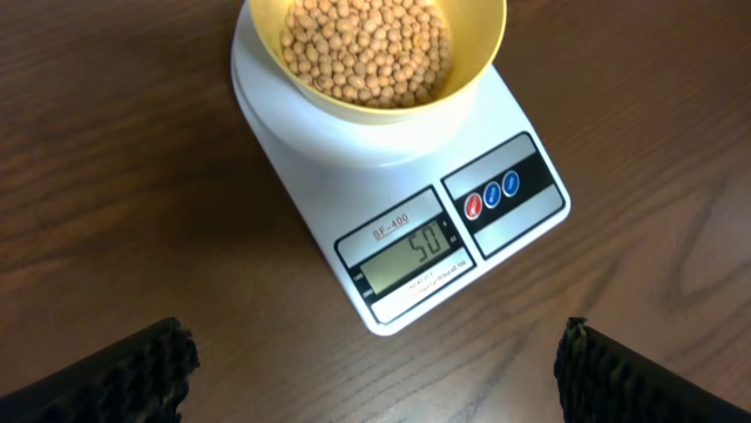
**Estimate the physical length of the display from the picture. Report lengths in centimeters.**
roughly 5.2 cm

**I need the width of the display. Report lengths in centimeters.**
roughly 1.8 cm

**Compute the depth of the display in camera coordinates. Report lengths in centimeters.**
roughly 22.0 cm

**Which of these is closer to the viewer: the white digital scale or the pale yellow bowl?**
the pale yellow bowl

